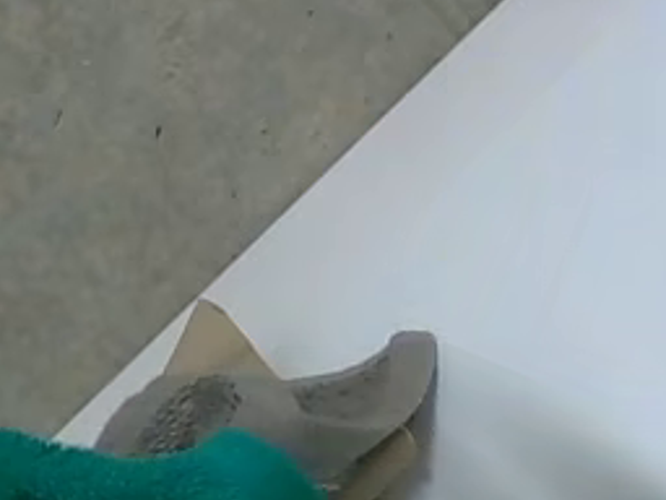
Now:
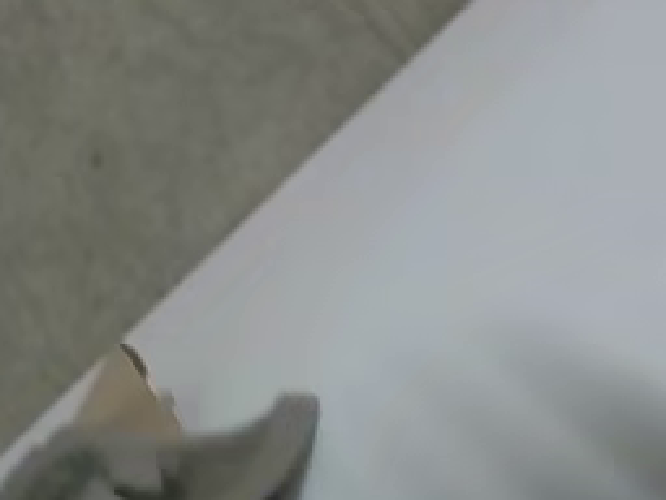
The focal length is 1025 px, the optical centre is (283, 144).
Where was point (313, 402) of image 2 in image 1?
[430, 338]
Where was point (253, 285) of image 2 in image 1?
[328, 247]
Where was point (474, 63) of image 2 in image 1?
[543, 28]
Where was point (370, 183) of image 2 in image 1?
[446, 144]
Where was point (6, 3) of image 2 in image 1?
out of view
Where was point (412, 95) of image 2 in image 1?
[475, 64]
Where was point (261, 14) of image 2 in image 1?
out of view
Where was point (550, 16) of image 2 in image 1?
out of view
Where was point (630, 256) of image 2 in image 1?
out of view
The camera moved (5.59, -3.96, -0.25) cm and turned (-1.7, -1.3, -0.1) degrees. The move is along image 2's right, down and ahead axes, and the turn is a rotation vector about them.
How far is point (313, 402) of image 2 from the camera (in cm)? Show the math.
Same point in image 1: (430, 338)
Lens distortion: small
With the camera's turn undone = (430, 338) rotated by (1.7, 1.3, 0.1) degrees = (453, 308)
Shift in x = 453 - 313 = 140 px
Pixels from centre = 453 - 283 = 170 px
Depth = (focal length · move right - pixels from centre · move ahead) / shift = (1025 · 5.59 - 170 · (-0.25)) / 140 = (5729.75 - (-42.5)) / 140 = 5772.25 / 140 = 41.2 cm
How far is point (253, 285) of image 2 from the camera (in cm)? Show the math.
Same point in image 1: (328, 247)
Lens distortion: small
With the camera's turn undone = (328, 247) rotated by (1.7, 1.3, 0.1) degrees = (351, 217)
Shift in x = 351 - 253 = 98 px
Pixels from centre = 351 - 283 = 68 px
Depth = (focal length · move right - pixels from centre · move ahead) / shift = (1025 · 5.59 - 68 · (-0.25)) / 98 = (5729.75 - (-17)) / 98 = 5746.75 / 98 = 58.6 cm
